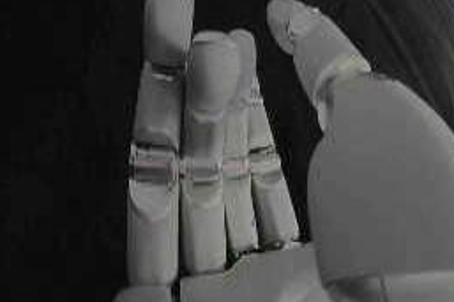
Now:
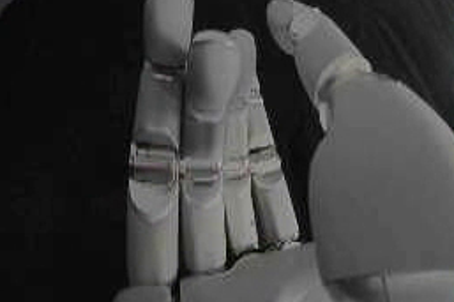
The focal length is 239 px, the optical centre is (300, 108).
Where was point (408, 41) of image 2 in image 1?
[399, 20]
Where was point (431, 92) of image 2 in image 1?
[422, 72]
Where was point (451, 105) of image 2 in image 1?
[442, 85]
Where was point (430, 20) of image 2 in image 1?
out of view
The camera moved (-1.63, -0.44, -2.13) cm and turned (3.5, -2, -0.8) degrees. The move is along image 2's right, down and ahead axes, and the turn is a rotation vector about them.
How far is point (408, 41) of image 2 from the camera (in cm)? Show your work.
Same point in image 1: (399, 20)
Lens distortion: too large to triangulate
Estimated depth ≈ 110.6 cm
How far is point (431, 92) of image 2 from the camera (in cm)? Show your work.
Same point in image 1: (422, 72)
Lens distortion: too large to triangulate
Estimated depth ≈ 115.3 cm
